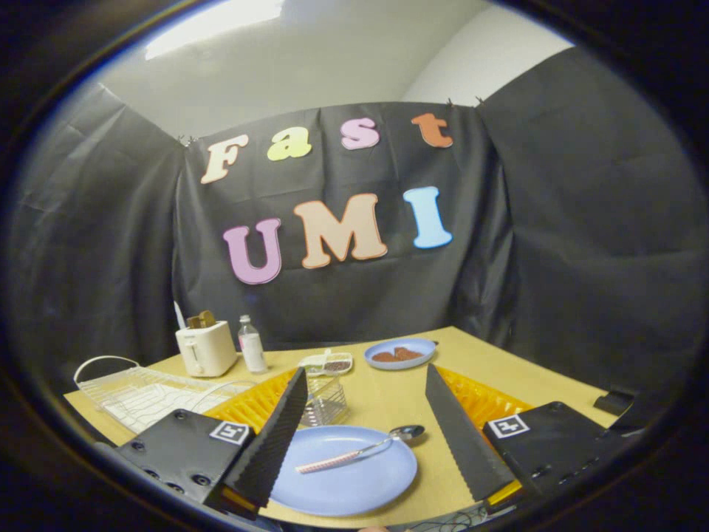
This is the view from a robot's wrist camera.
Q1. Guess how far pixel (317, 125) is from the lens. Use cm.
A1. 108.2 cm.

Q2. Tell me the distance from the viewpoint to pixel (540, 287). Use cm.
A2. 75.7 cm.

Q3. How much distance separates the camera from pixel (408, 230)? Use cm.
A3. 101.1 cm.

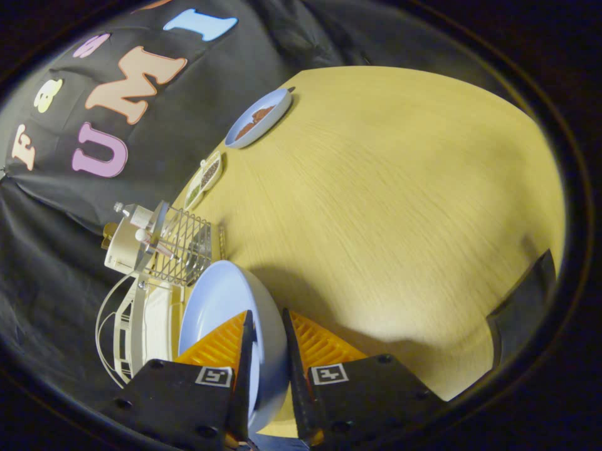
Q4. Guess how far pixel (407, 161) is from the lens. Use cm.
A4. 14.5 cm.

Q5. Tell me the distance from the viewpoint to pixel (261, 386). Use cm.
A5. 6.4 cm.

Q6. How much distance separates the camera from pixel (422, 320)? Use cm.
A6. 9.2 cm.

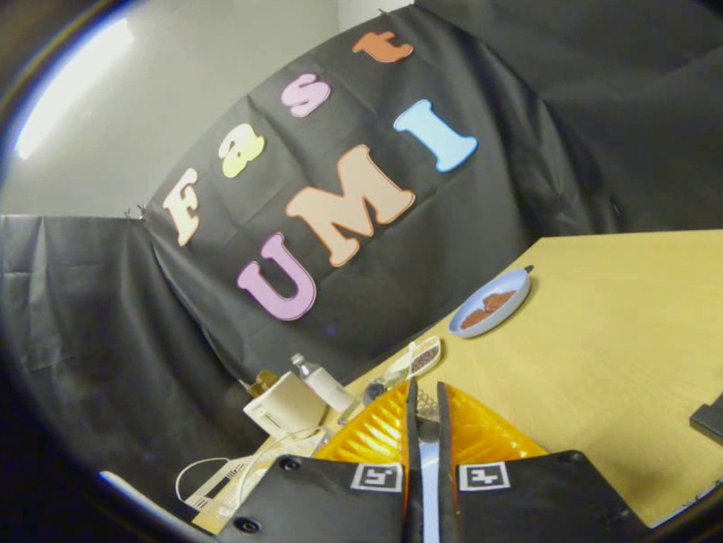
Q7. Guess how far pixel (262, 112) is from the lens. Use cm.
A7. 104.3 cm.

Q8. Tell me the distance from the viewpoint to pixel (637, 107). Use cm.
A8. 36.0 cm.

Q9. How much distance separates the camera from pixel (632, 323)? Use cm.
A9. 19.0 cm.

